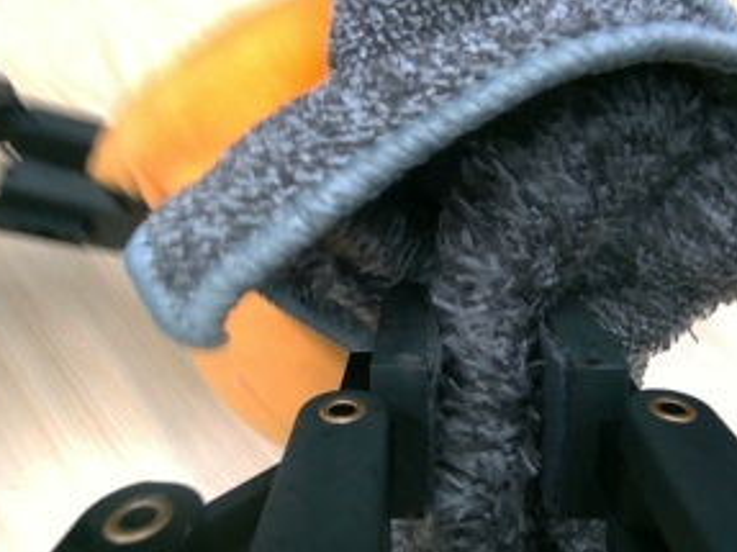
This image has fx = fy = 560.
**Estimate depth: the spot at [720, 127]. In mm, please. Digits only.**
84

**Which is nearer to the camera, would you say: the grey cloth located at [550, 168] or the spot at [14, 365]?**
grey cloth located at [550, 168]

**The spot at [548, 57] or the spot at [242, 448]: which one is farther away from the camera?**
spot at [242, 448]

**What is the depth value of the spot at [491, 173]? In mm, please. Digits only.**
86

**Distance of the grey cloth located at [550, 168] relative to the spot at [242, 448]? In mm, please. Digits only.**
167

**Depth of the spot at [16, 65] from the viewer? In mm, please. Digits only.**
317

